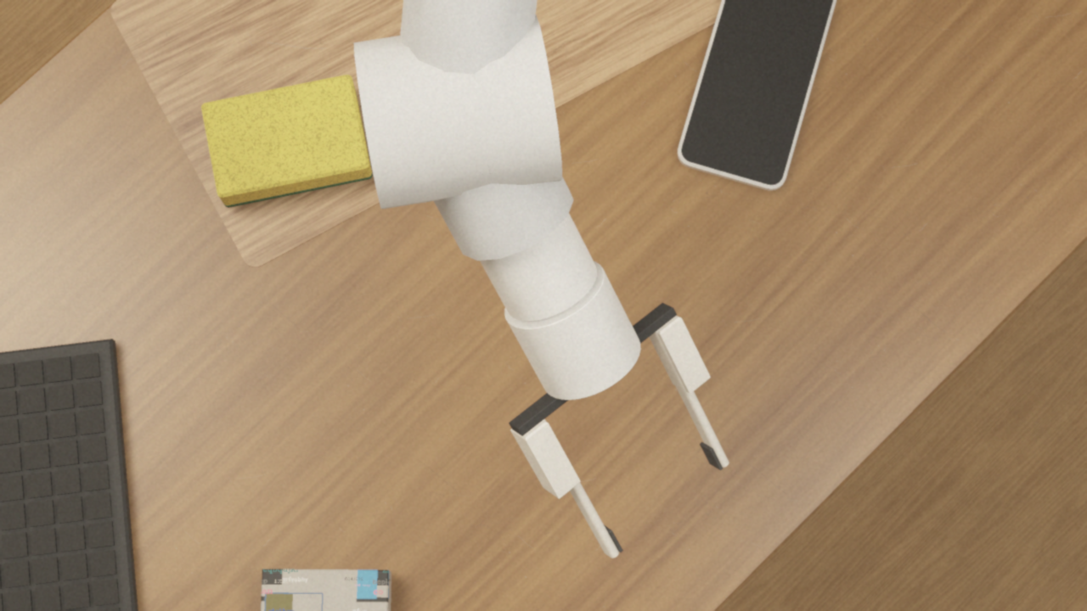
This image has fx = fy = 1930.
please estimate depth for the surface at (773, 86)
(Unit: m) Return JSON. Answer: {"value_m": 1.35}
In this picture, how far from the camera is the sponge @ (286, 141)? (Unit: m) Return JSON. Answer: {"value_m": 1.31}
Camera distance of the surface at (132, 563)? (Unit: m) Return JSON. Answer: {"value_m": 1.28}
